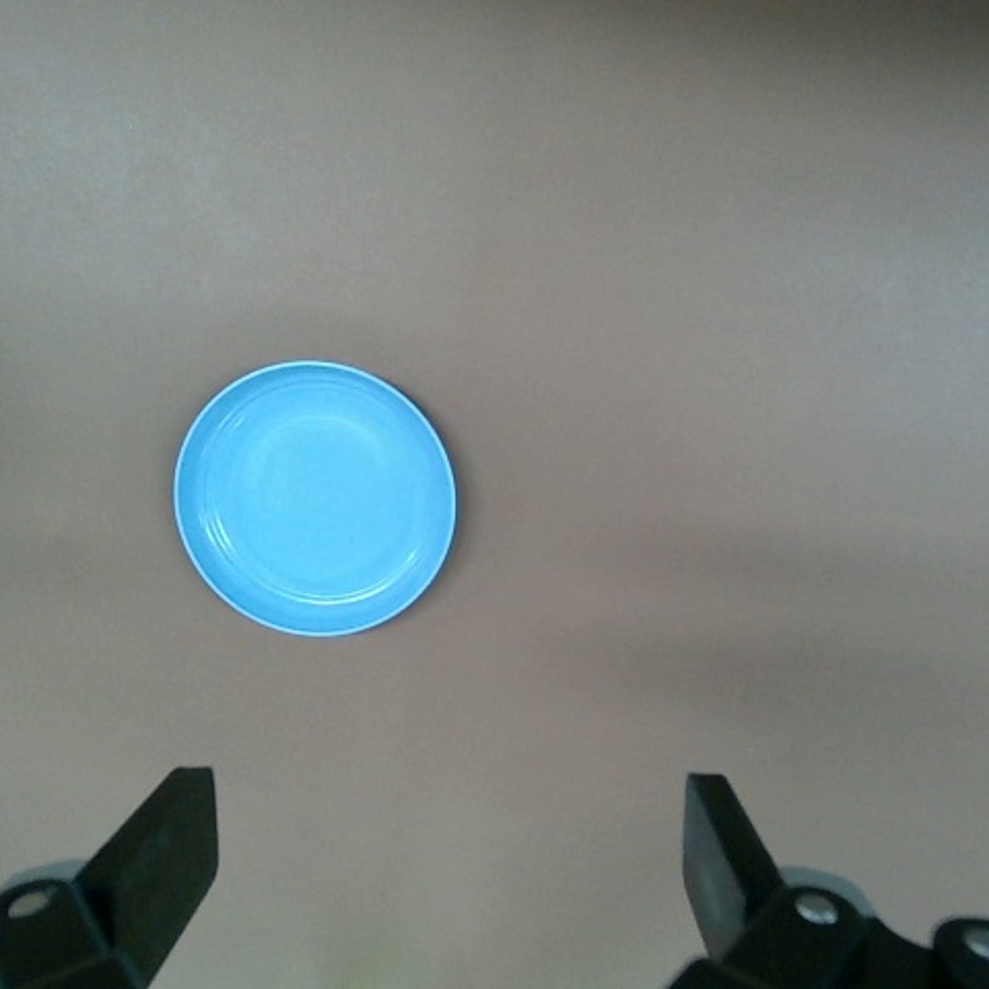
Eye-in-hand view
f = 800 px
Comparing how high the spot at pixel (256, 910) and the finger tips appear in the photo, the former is lower.
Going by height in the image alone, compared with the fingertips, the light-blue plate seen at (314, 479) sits higher.
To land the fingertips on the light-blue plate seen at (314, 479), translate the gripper 125 millimetres to the left, 26 millimetres up and 414 millimetres forward.
